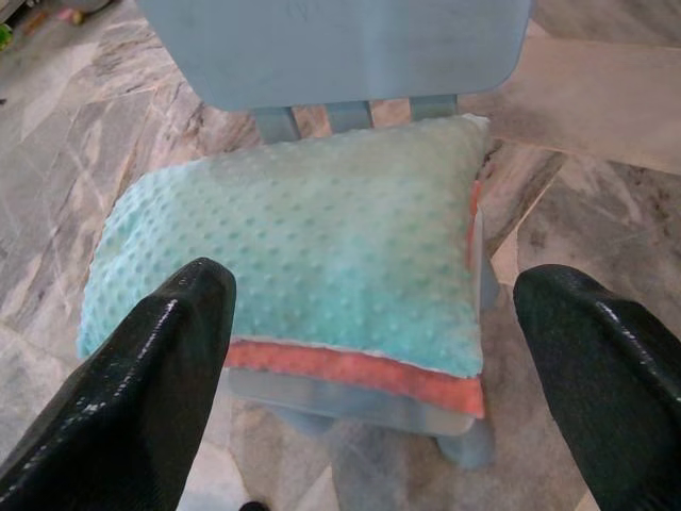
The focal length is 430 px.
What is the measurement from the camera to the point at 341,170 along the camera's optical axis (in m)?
0.399

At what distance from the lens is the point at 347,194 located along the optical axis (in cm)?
38.1

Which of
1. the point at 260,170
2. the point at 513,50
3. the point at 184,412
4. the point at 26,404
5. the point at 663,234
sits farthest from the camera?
the point at 26,404

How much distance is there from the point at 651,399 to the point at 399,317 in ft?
0.898

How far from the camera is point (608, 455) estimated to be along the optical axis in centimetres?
7.2

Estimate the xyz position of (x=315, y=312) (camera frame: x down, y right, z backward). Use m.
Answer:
(0.049, -0.021, -0.360)

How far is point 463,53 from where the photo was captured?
38.5 cm

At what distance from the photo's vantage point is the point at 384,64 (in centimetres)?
41.1

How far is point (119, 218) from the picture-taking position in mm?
499

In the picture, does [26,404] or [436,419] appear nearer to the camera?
[436,419]

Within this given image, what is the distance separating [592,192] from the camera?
85.0 centimetres

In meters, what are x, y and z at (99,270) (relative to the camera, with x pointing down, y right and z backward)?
(0.019, -0.265, -0.476)

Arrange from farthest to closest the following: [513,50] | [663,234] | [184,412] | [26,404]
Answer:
[26,404] → [663,234] → [513,50] → [184,412]

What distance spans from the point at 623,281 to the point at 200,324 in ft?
2.851

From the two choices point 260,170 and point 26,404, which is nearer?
point 260,170

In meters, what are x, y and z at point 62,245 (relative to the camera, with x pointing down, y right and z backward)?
(-0.022, -0.778, -1.209)

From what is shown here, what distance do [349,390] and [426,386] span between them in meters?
0.097

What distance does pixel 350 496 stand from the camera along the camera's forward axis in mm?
727

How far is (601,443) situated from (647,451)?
10 mm

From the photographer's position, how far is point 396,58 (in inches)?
15.90

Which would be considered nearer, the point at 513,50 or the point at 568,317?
the point at 568,317

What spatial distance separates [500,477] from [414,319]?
496mm

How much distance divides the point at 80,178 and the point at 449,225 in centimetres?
132.8
